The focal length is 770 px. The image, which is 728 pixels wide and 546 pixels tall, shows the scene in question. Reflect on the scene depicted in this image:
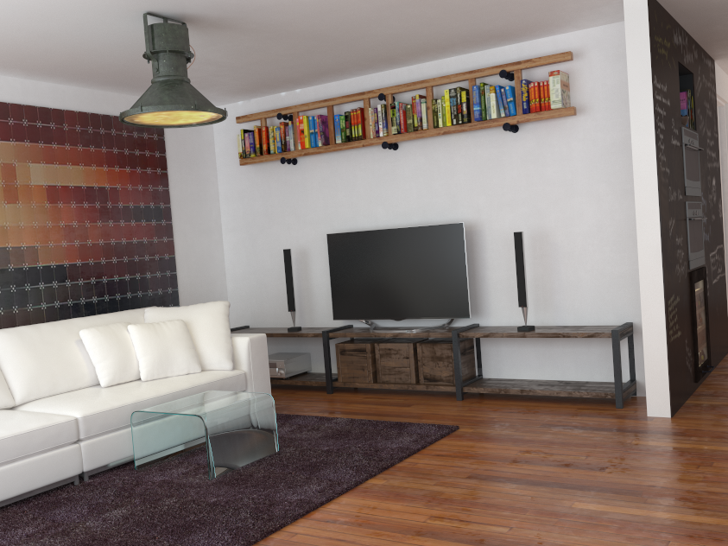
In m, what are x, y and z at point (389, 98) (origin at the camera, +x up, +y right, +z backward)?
(1.34, 0.20, -5.86)

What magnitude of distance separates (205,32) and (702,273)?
12.4 ft

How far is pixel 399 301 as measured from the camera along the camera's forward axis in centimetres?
588

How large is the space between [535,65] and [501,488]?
118 inches

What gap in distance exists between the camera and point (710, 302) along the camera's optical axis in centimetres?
579

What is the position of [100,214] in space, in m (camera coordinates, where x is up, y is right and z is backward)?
(0.45, -2.02, -5.98)

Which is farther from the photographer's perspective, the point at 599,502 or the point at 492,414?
the point at 492,414

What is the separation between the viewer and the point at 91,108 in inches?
235

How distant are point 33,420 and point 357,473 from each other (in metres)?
1.67

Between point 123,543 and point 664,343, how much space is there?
10.3 ft

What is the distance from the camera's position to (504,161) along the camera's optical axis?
5532 millimetres

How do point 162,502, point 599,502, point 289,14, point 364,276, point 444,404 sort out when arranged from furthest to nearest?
point 364,276
point 444,404
point 289,14
point 162,502
point 599,502

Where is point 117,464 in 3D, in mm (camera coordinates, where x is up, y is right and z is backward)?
(-1064, -1371, -4304)

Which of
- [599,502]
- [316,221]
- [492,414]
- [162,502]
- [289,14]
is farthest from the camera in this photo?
[316,221]

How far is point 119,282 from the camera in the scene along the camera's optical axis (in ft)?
20.0

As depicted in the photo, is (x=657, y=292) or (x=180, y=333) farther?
(x=180, y=333)

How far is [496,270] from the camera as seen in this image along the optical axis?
18.5 ft

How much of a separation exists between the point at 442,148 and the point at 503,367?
1715 millimetres

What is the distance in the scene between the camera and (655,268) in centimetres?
449

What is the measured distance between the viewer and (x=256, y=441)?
14.0 ft

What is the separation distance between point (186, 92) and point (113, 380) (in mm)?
1823

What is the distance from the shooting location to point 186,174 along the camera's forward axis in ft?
22.2

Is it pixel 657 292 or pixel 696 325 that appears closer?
pixel 657 292
